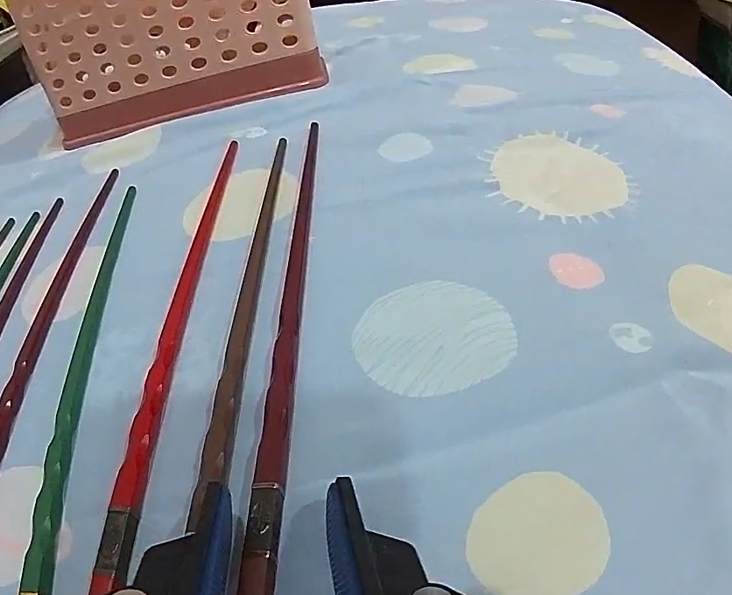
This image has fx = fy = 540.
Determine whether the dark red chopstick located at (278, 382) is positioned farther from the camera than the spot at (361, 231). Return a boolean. False
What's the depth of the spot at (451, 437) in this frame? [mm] 138 mm
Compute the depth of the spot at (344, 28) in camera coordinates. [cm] 42.9 cm
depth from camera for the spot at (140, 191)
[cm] 25.5 cm
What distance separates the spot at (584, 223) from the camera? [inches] 7.8 in
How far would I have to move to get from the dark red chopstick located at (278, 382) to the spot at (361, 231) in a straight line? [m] 0.075 m
